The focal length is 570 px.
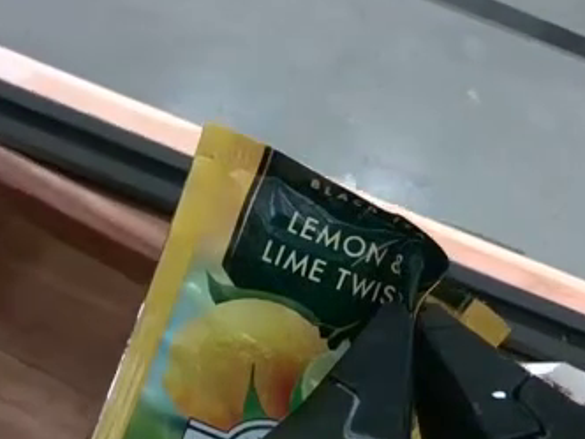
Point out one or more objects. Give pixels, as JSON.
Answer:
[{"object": "flat green-yellow lemon-lime tea sachet", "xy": [268, 319]}]

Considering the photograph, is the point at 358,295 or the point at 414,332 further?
the point at 358,295

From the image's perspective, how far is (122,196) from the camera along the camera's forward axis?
0.210 m

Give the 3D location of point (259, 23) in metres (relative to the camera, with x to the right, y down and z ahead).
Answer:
(-0.068, -0.433, 1.308)

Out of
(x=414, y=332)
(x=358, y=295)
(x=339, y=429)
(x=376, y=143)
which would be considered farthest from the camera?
(x=376, y=143)

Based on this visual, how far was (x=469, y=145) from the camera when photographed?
1201 millimetres

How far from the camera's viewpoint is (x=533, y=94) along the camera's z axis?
1273mm

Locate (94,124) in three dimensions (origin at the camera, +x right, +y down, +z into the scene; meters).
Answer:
(-0.070, -0.034, 0.219)

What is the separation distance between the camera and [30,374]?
196 millimetres

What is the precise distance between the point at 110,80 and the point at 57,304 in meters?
1.087

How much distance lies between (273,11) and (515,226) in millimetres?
718

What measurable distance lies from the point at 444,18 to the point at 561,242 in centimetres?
61.1

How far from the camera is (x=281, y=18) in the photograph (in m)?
1.320

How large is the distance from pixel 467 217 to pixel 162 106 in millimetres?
647

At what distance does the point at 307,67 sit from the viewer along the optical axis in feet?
4.147

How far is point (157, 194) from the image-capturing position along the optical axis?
0.205 metres

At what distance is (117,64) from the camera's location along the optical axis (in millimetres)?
1229
